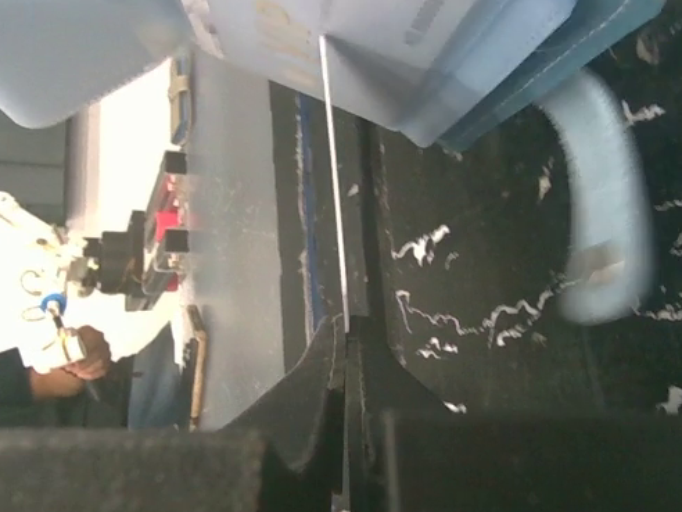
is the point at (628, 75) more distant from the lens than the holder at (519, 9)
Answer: yes
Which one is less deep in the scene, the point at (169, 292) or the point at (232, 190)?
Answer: That would be the point at (232, 190).
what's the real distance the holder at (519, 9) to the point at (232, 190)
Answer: About 464 millimetres.
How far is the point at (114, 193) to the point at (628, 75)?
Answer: That's roughly 2270 millimetres.
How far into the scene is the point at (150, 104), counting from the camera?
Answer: That's 2164 millimetres.
